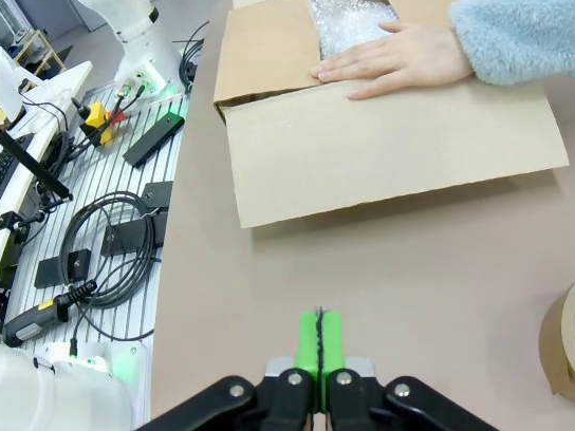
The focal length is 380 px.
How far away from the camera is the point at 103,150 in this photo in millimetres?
838

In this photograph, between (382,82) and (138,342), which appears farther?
(138,342)

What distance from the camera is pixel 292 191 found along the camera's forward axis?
1.151 feet

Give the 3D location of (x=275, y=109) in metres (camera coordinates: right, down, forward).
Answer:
(-0.012, -0.105, 0.365)

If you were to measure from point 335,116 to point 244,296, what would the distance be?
19.8cm

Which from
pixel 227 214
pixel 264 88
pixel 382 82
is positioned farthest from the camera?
pixel 227 214

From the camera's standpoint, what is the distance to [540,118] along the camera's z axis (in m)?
0.311

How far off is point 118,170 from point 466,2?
28.90 inches

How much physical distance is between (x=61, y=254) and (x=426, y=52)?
0.699m

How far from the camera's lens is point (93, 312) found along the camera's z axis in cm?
58.4

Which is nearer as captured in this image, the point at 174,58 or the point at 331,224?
the point at 331,224

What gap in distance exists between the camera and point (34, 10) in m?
3.257

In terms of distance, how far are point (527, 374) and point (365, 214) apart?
22.6 centimetres

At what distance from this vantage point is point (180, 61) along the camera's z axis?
0.883 m

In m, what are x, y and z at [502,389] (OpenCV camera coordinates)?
(0.181, 0.146, 0.258)

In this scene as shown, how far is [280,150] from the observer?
35.8cm

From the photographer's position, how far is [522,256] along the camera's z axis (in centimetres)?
31.5

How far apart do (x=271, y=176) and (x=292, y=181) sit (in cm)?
2.1

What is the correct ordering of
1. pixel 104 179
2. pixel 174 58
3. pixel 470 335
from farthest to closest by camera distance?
pixel 174 58 > pixel 104 179 > pixel 470 335

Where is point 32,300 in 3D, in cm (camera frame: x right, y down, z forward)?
(-52.6, 16.8, 63.7)

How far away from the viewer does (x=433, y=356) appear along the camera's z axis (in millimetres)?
292

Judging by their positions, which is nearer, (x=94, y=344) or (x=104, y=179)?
(x=94, y=344)

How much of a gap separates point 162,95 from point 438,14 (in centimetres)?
68.6
